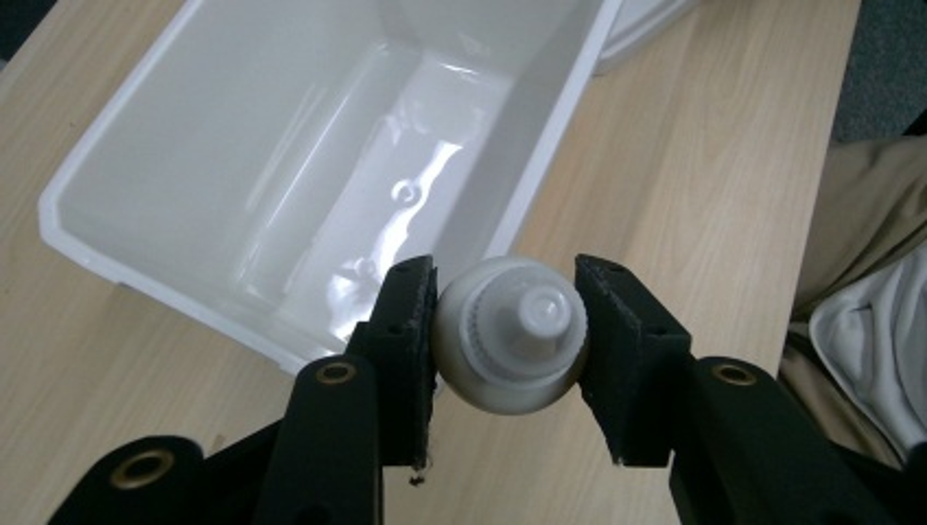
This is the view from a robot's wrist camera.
- Between the white tub at (318, 145) and the small white bottle at (510, 316), which is at greater depth?
A: the white tub
B: the small white bottle
- A
- Can I get the width of the small white bottle at (510, 316)?
A: 1.5in
B: 3.0in
C: 2.2in
D: 1.1in
- D
- what is distance between the small white bottle at (510, 316) and the white tub at (318, 145)
A: 11.4in
B: 17.2in
C: 7.5in
- A
